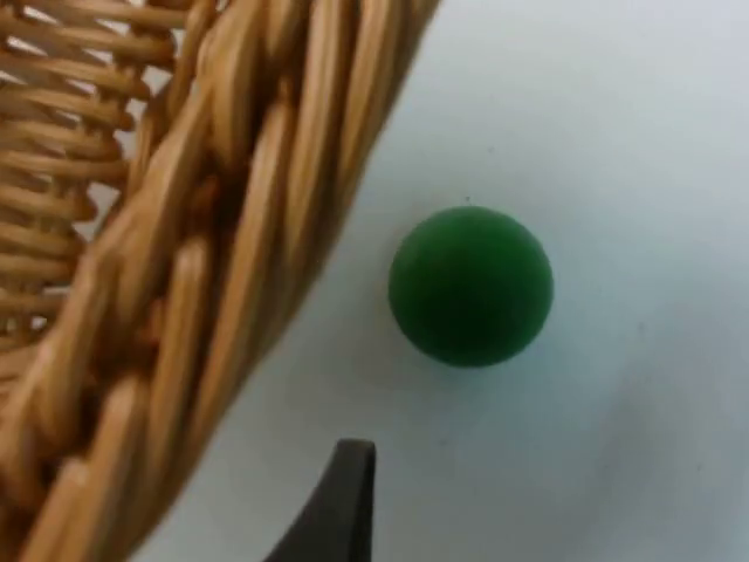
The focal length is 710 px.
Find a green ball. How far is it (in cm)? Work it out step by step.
Location: (472, 281)
Opposite edges: (398, 251), (543, 323)
Apparent size = sqrt((543 - 398)^2 + (323 - 251)^2) = 162 px
True size: about 4.4 cm
Distance = focal length * true size / apparent size = 710 * 4.4 / 162 = 19.3 cm
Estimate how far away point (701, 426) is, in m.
0.214
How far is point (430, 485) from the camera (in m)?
0.209
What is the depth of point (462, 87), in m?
0.234
